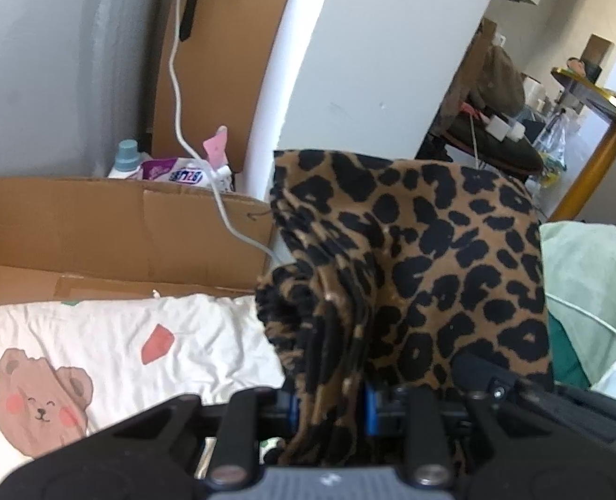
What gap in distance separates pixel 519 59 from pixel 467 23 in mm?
3051

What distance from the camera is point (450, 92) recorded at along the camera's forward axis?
1.822ft

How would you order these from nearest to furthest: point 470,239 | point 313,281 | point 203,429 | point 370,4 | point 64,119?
1. point 203,429
2. point 313,281
3. point 470,239
4. point 370,4
5. point 64,119

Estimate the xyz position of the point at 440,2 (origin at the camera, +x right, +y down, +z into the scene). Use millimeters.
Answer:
(180, -368, 380)

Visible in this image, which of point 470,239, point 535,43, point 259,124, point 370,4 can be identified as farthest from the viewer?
point 535,43

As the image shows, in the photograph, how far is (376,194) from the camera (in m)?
0.193

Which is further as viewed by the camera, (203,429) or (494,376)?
(494,376)

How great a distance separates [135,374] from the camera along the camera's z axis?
0.491m

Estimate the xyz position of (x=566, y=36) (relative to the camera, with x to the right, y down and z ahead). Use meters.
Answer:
(2.180, -1.992, 1.958)

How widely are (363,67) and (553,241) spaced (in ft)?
1.194

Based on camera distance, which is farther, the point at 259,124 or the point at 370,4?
the point at 259,124

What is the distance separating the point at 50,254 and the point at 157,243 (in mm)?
263

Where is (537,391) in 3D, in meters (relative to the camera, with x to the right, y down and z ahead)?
(0.093, 0.055, 0.110)

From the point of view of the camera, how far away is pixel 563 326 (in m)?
0.330

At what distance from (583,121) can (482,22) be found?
1564mm

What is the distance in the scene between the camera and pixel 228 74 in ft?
2.278

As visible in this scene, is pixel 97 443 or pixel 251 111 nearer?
pixel 97 443

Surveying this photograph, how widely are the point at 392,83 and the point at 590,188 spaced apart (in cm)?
84.5

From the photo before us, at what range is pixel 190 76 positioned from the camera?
2.220ft

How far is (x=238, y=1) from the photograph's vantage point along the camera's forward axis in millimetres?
577

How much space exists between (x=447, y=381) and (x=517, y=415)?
0.087 metres

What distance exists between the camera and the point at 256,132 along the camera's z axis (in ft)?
2.350

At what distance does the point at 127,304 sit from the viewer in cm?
58.3
